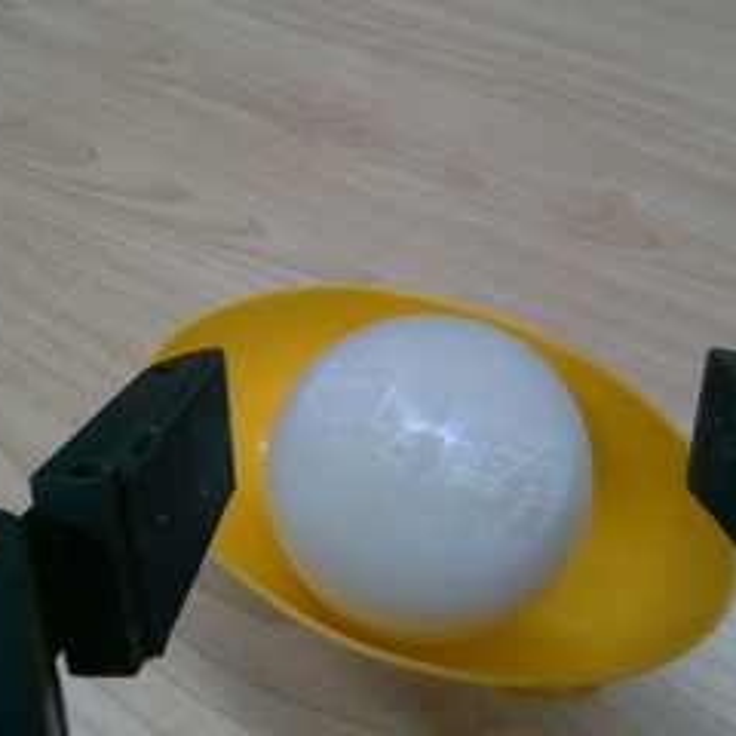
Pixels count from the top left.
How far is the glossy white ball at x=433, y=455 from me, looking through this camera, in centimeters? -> 12.4 centimeters.
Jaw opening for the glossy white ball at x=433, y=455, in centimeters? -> 6.4 centimeters.
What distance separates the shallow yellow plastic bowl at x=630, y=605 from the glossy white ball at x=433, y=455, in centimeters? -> 5.2 centimeters.
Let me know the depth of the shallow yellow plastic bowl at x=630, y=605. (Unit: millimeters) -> 135 millimeters.
